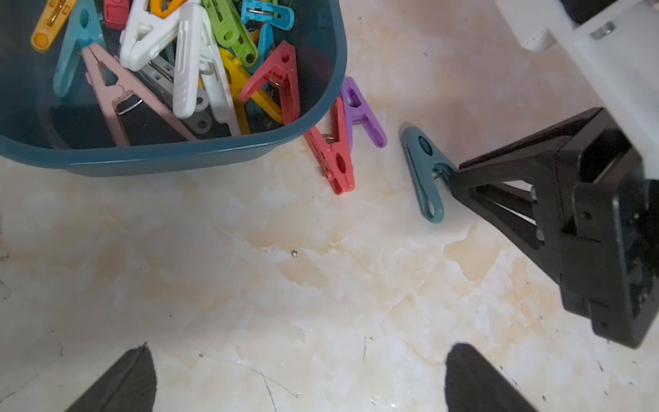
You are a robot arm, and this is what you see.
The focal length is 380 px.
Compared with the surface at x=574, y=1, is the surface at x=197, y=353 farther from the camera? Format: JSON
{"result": true}
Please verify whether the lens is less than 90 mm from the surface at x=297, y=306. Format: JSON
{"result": false}
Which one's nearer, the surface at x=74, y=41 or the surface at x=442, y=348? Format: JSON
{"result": "surface at x=74, y=41"}
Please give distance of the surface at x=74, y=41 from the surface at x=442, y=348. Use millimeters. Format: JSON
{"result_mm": 257}
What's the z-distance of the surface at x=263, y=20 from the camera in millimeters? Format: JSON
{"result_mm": 207}
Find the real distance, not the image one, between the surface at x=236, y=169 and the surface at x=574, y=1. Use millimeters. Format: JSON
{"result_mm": 167}
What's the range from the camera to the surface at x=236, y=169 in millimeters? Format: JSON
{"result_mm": 208}
